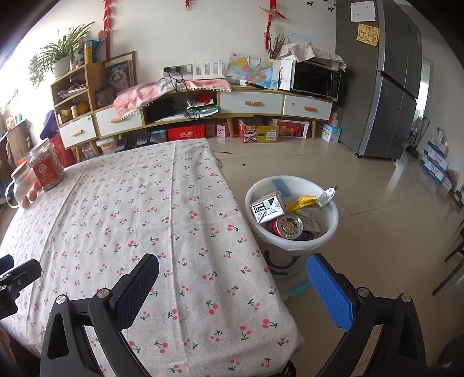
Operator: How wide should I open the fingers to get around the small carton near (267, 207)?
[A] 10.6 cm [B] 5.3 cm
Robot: B
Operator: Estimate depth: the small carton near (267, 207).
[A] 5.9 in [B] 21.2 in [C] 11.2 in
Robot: C
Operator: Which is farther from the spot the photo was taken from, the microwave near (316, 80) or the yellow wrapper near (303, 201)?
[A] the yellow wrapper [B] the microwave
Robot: B
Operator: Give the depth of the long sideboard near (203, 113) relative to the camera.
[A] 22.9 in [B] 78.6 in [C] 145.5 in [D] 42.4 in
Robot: D
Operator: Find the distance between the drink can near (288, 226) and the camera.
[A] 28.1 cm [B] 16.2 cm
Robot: A
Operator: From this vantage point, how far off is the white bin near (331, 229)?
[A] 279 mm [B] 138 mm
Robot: A
